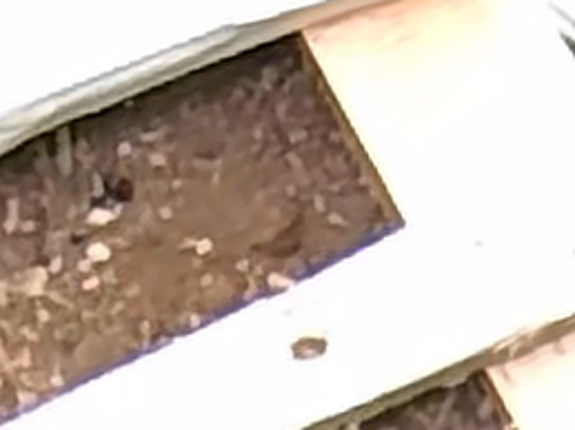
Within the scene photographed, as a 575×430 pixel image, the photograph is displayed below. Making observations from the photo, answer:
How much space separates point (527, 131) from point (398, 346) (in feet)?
0.37

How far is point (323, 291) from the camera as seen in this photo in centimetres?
58.0

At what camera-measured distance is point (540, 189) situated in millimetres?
608

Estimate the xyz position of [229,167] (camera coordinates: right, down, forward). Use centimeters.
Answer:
(-2.2, -1.8, 65.7)

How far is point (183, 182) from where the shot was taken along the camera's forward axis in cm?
65.3

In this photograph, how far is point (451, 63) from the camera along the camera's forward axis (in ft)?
2.09

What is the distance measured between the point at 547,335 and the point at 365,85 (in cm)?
12.3

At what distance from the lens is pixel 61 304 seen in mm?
632

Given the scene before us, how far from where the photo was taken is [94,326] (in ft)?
2.07

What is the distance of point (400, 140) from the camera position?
623 mm

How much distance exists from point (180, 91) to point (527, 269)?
0.555ft

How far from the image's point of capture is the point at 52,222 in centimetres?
64.5

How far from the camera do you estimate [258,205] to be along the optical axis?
25.79 inches

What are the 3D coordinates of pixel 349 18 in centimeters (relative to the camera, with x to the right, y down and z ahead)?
(2.4, -7.5, 64.1)

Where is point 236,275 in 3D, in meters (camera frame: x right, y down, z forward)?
(-0.019, 0.024, 0.648)
